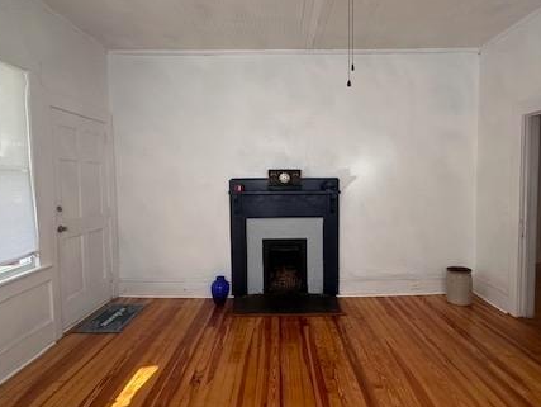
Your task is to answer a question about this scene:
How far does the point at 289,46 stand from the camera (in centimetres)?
344

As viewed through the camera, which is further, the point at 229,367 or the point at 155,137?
the point at 155,137

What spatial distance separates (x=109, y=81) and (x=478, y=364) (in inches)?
173

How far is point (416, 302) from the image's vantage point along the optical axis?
3.43m

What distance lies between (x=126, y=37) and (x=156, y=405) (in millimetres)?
3258

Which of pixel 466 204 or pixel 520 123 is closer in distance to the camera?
pixel 520 123

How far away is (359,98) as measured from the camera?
11.7ft

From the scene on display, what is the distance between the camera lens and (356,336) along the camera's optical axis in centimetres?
274

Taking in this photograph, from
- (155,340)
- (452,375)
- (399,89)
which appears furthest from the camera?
(399,89)

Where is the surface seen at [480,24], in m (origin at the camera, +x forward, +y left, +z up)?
(2.90, -2.00, 1.70)

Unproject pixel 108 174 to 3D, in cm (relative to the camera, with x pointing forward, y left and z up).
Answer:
(361, 178, 33)

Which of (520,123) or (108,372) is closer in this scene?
(108,372)

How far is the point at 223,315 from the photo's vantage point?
129 inches

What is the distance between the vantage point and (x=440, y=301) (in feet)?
11.3

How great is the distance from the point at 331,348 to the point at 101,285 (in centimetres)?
249

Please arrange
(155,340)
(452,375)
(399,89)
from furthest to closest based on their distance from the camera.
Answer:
(399,89) → (155,340) → (452,375)

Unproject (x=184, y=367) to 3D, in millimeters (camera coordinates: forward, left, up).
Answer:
(2391, 619, -1190)

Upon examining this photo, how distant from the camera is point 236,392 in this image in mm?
2076

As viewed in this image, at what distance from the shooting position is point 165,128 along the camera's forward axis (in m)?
3.67

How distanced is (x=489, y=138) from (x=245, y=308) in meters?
3.18

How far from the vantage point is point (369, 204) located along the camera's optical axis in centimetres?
364

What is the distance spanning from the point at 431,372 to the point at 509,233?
1.74m

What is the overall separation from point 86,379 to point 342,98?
135 inches
